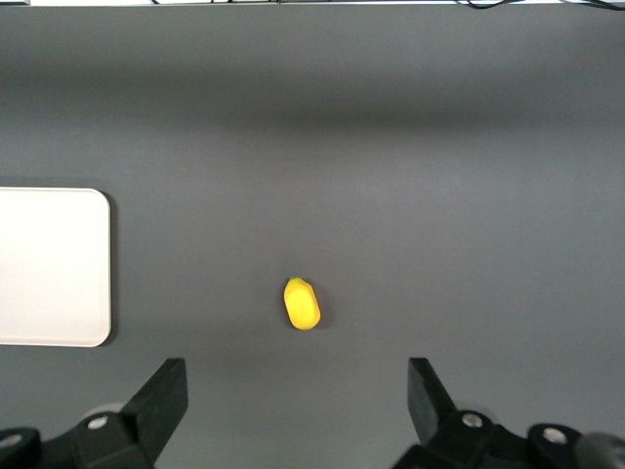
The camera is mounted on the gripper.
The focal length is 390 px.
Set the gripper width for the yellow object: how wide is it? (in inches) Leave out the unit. 1.7
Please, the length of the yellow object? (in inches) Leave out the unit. 3.0
